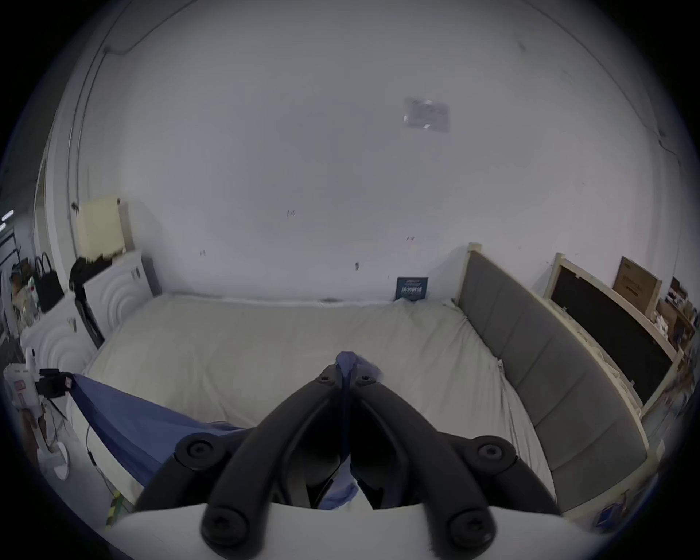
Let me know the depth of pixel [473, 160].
81.9 cm.
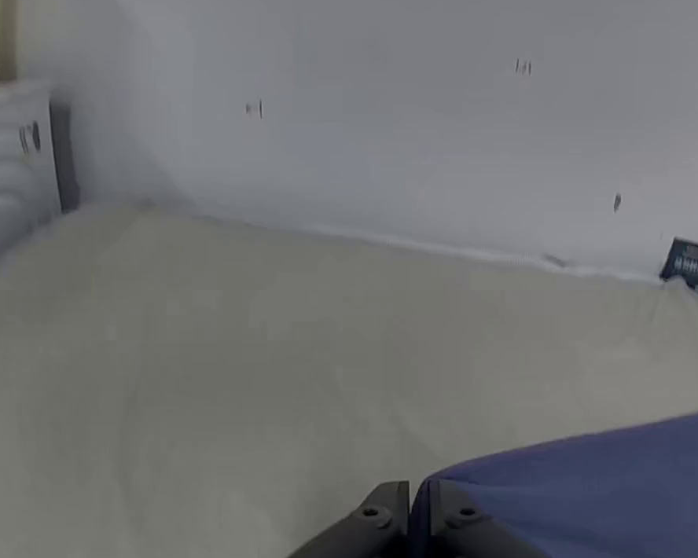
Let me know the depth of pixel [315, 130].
108.6 cm.
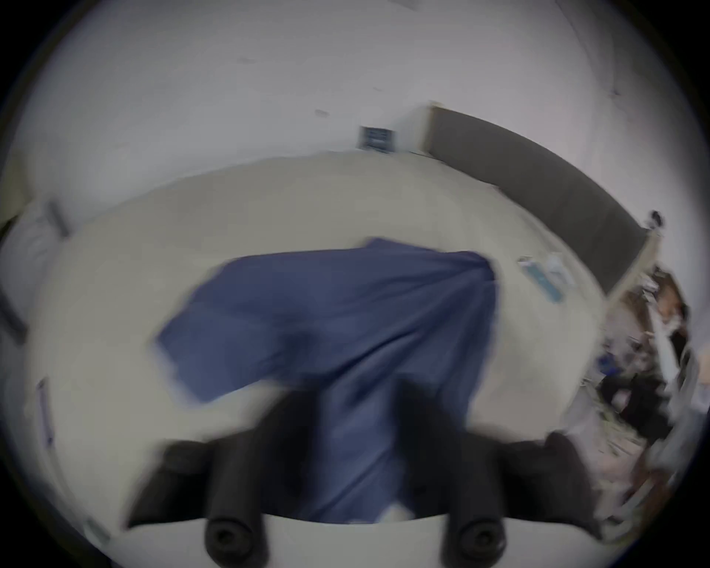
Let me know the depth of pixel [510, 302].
31.3 cm.
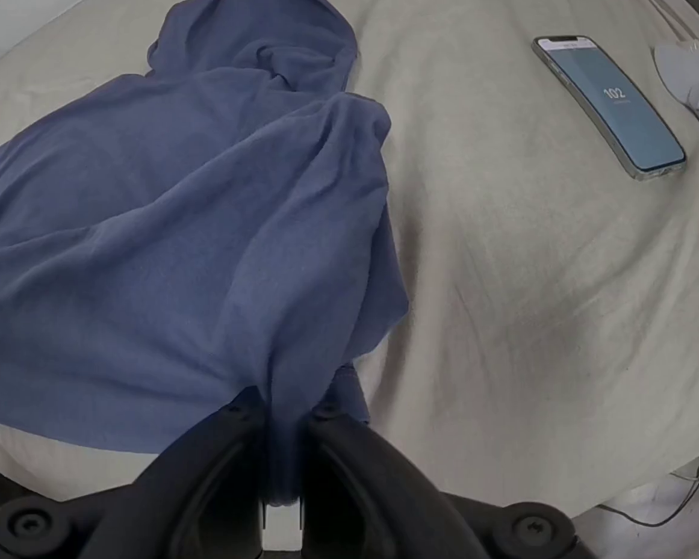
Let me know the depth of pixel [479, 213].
16.7 cm.
